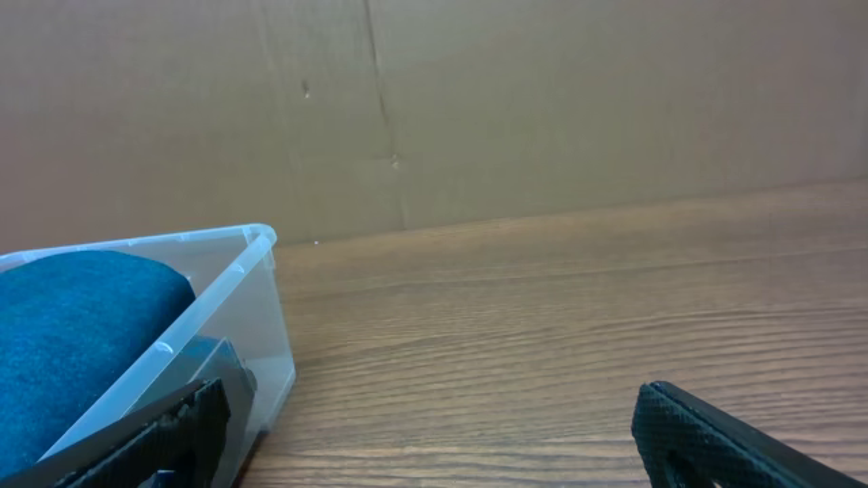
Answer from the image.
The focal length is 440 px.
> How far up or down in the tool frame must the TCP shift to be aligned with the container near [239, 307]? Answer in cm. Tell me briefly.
Shift 9.3 cm down.
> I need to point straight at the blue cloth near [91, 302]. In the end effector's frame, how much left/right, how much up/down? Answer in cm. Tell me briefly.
Move 19.9 cm left and 6.7 cm down.
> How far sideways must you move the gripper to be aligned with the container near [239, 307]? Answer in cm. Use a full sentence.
For the fingers to line up with the container, the hand should shift 13.1 cm left.
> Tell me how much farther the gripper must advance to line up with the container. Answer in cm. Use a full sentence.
The container lies ahead of the gripper tips, along the gripper axis, by 18.0 cm.
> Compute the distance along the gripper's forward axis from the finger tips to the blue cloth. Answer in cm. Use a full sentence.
In the gripper's forward direction, the gap from the tips to the blue cloth measures 14.4 cm.
